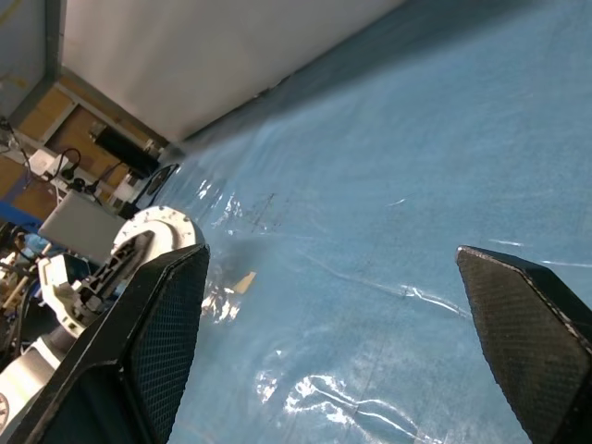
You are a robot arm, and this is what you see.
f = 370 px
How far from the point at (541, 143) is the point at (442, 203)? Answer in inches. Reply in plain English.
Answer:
The vector from the point at (442, 203) to the point at (541, 143) has a length of 2.6 in.
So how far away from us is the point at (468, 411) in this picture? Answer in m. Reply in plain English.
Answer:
The camera sees the point at (468, 411) at a depth of 0.162 m.
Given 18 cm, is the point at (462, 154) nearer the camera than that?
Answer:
no
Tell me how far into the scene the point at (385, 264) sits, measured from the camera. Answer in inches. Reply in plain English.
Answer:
The point at (385, 264) appears at a camera distance of 9.8 in.
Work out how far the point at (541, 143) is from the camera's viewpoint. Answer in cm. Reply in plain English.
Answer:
Measured from the camera, the point at (541, 143) is 21.5 cm away.
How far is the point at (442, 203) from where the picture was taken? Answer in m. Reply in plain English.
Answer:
From where the picture was taken, the point at (442, 203) is about 0.244 m away.
